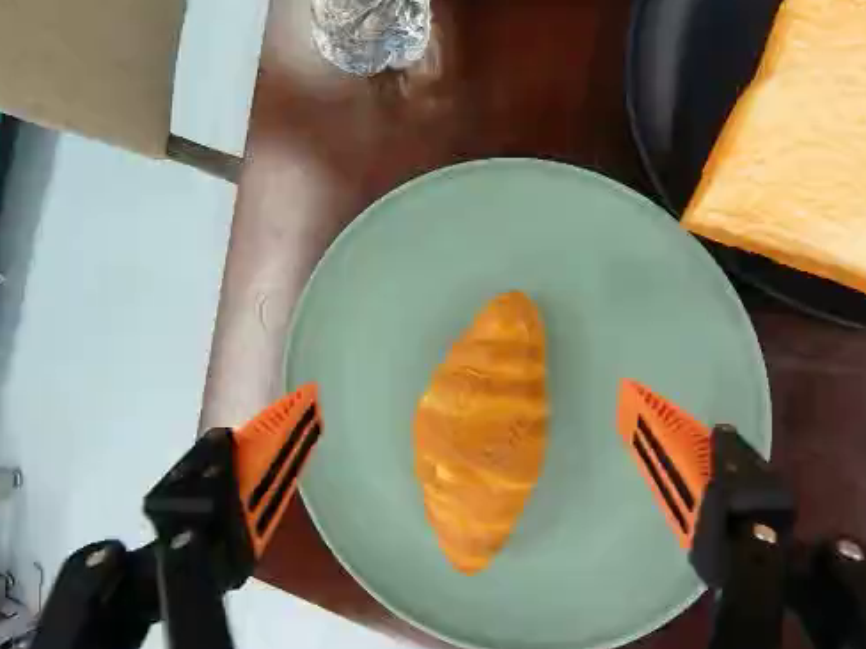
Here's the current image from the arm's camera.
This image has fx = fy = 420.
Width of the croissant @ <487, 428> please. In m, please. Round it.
0.07 m
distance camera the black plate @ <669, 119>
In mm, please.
212 mm
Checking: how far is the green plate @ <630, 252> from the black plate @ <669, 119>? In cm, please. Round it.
7 cm
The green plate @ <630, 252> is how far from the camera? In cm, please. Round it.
21 cm
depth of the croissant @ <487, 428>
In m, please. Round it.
0.20 m
